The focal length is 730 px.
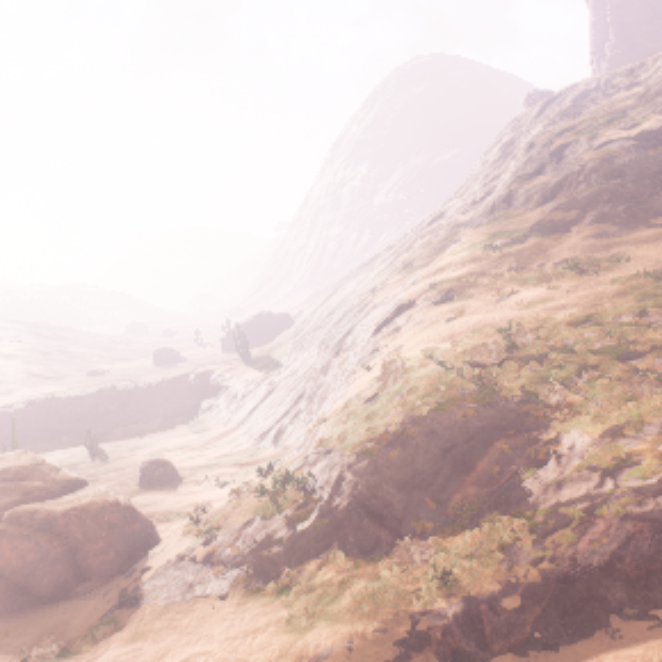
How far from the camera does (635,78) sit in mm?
66607

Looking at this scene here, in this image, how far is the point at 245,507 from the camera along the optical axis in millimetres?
28284

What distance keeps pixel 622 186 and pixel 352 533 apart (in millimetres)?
32771

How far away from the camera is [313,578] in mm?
24574

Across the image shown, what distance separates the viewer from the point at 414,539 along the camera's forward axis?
24.6 metres

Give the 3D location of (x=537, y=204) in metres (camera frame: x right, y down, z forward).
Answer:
(14.28, -9.24, 52.47)

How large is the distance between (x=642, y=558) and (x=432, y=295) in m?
20.9

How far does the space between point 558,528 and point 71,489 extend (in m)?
20.1

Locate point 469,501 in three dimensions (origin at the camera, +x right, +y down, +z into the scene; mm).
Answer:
(4172, 5035, 25355)

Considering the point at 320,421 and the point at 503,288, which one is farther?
the point at 503,288

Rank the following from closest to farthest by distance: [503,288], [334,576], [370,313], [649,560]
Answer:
[649,560] → [334,576] → [503,288] → [370,313]

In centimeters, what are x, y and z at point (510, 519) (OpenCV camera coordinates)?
(518, 530, 2433)

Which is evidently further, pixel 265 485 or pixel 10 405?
pixel 10 405

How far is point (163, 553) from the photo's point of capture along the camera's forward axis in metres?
28.3

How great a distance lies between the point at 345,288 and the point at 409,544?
4981 cm

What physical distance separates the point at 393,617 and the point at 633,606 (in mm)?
6067

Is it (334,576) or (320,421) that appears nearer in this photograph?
(334,576)

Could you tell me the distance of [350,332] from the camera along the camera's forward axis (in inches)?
2008

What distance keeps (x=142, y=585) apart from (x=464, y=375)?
14.1 metres

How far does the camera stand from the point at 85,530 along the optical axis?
2972 centimetres

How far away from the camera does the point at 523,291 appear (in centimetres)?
3956

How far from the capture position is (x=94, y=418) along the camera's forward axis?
7351cm

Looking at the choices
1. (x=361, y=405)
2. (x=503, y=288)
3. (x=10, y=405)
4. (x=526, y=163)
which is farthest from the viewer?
(x=10, y=405)
